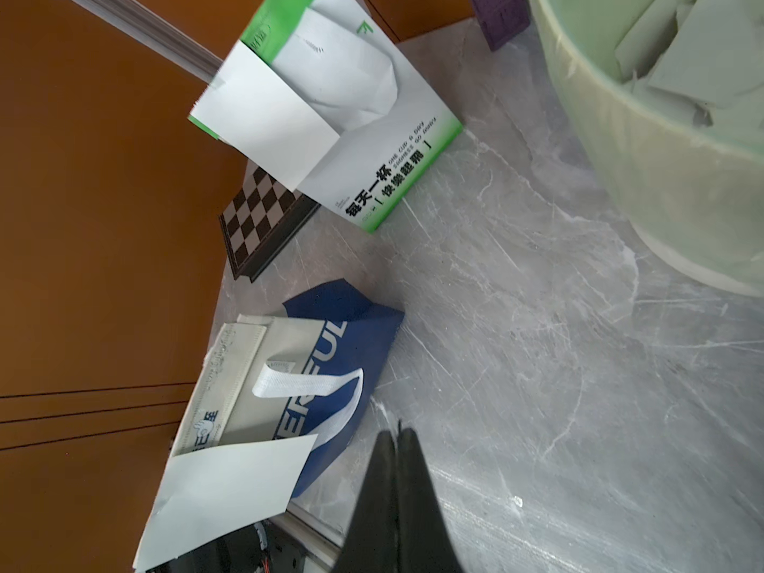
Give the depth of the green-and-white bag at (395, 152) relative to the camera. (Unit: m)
The camera is 0.474m from the green-and-white bag at (395, 152).
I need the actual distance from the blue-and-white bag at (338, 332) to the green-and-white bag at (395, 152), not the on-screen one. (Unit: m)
Just about 0.236m.
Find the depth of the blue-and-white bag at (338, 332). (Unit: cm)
Maybe 34.6cm.
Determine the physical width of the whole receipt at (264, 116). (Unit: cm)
It measures about 8.6cm.
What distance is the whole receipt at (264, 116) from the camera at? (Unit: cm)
Close to 38.4cm.
